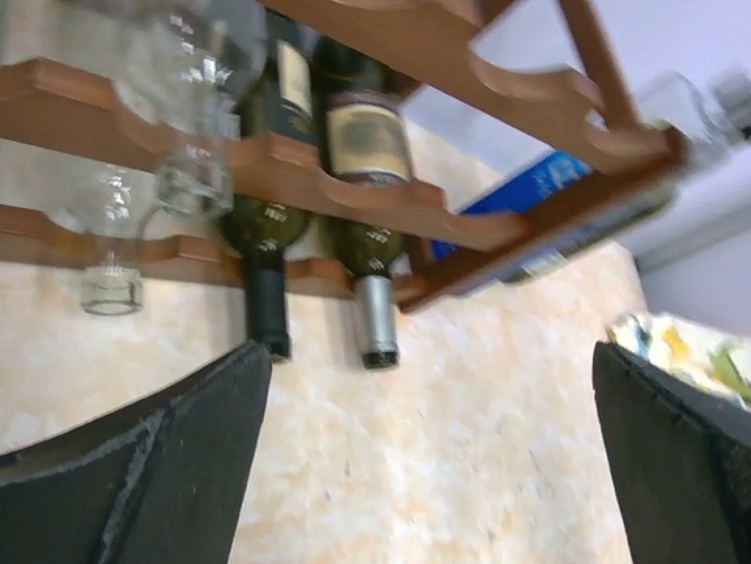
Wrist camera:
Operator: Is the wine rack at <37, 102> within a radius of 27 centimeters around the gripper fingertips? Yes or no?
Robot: yes
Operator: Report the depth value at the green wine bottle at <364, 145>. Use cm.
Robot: about 44.7 centimeters
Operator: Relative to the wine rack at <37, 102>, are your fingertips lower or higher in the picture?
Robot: lower
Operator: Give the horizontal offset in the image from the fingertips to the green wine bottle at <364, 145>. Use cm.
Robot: left by 5.2 centimeters
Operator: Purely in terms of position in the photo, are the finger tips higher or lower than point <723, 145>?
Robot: lower
